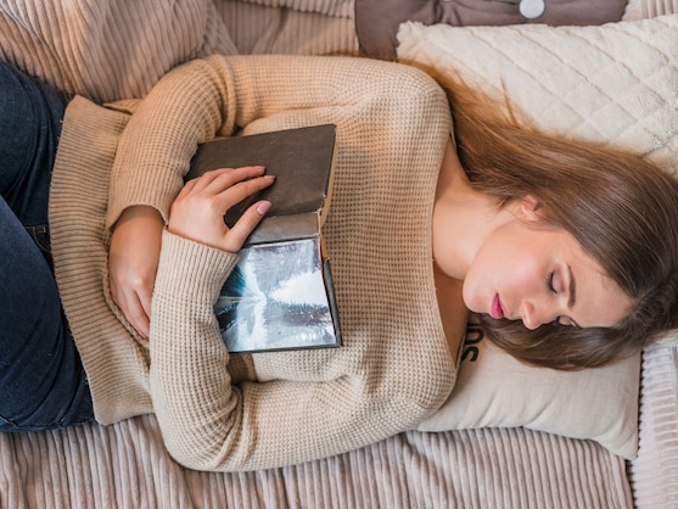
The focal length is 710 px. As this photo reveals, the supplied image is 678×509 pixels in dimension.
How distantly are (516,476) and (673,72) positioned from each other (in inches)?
29.1

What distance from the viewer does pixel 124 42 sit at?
3.97ft

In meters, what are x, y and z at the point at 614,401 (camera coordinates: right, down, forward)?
(0.48, 0.26, 1.25)

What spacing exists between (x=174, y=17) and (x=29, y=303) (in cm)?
55

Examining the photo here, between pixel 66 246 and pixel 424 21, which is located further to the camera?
pixel 424 21

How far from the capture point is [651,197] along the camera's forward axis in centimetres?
109

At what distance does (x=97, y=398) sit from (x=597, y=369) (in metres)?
0.84

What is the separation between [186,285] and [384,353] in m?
0.33

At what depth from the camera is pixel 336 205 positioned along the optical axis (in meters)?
1.15

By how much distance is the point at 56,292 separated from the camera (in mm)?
1056

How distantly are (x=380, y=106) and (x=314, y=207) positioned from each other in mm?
292

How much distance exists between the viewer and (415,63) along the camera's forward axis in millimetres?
1299

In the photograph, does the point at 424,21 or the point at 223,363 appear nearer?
the point at 223,363

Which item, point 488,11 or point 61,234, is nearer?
point 61,234

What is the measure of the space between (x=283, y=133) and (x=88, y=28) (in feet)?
1.18

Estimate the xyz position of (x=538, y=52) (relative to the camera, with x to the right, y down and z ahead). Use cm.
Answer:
(34, -35, 123)

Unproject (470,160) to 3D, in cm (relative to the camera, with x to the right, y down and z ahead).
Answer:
(23, -17, 125)

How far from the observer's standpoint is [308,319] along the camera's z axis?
102 centimetres

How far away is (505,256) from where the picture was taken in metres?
1.06

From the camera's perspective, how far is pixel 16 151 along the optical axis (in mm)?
1085

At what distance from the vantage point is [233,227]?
3.34ft
